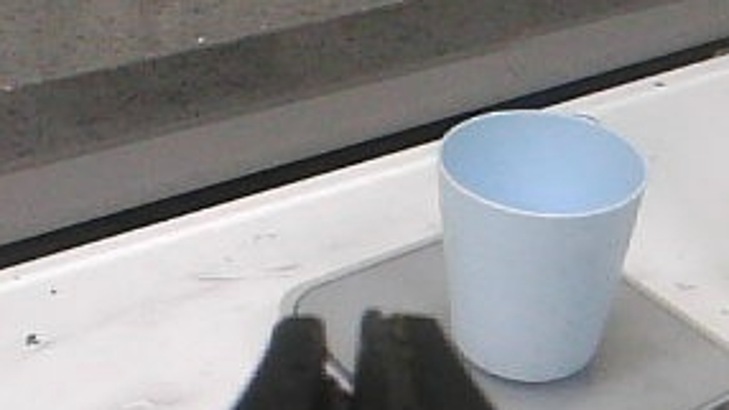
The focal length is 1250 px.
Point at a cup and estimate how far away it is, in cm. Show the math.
Pixel: (541, 184)
Opposite edges: (542, 113), (542, 380)
Size in the image = 380 - 113 = 267 px
Physical size ≈ 10.1 cm
Distance from the camera = focal length * physical size / size in the image = 1250 * 10.1 / 267 = 47.3 cm
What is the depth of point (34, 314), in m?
0.571
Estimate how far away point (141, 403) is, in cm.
51.8
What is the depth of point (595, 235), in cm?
43.0
